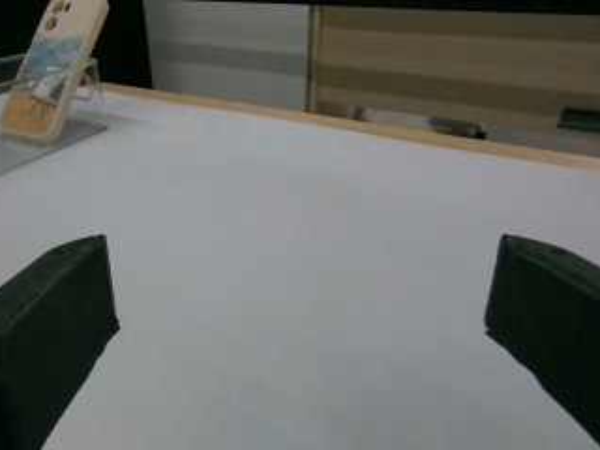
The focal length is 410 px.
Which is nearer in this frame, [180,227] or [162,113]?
[180,227]

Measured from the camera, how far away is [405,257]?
0.873ft

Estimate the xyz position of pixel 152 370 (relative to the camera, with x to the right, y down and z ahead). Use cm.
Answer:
(-6.9, 6.8, 18.5)

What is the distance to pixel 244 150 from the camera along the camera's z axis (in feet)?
1.300

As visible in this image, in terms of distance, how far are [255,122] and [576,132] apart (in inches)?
48.87

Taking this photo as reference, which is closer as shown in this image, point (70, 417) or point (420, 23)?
point (70, 417)

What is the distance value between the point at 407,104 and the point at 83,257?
1.513 m

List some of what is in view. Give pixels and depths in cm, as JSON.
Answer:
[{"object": "case", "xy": [53, 70], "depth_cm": 37.6}]

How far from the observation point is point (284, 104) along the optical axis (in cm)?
159.4

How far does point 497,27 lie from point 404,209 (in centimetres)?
119.1

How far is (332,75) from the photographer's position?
59.34 inches

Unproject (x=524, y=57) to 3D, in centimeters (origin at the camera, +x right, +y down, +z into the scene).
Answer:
(65.6, -49.5, 125.6)

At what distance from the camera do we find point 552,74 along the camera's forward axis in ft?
4.119

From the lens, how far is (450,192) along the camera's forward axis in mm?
341

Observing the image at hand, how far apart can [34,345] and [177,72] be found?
1.846m

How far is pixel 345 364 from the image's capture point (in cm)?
19.5

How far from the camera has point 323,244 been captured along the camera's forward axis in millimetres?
273

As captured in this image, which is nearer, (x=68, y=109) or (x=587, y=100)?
(x=68, y=109)
